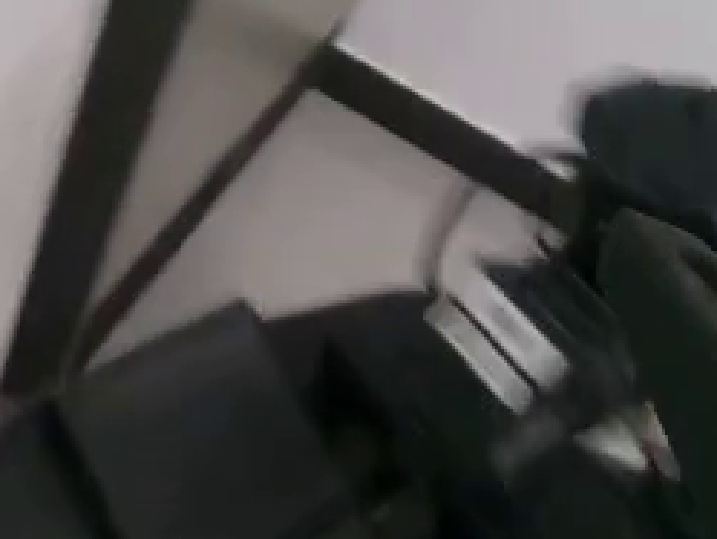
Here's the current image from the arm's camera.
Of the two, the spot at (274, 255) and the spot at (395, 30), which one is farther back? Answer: The spot at (395, 30).
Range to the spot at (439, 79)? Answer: About 1.44 m.
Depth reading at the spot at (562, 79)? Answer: About 1.39 m.
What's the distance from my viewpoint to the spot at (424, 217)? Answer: About 1.40 m.
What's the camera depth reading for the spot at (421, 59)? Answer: About 1.43 m.
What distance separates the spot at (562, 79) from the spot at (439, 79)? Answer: About 0.17 m.
